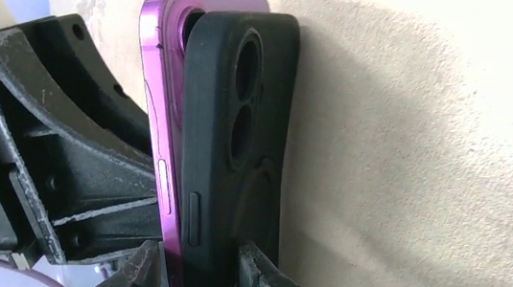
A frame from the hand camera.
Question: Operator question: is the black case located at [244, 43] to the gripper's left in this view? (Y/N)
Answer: N

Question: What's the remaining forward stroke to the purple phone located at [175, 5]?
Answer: Around 28 millimeters to go.

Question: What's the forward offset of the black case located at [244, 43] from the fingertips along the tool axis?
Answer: 23 millimeters forward.

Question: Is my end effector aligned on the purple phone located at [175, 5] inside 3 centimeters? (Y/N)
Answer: N

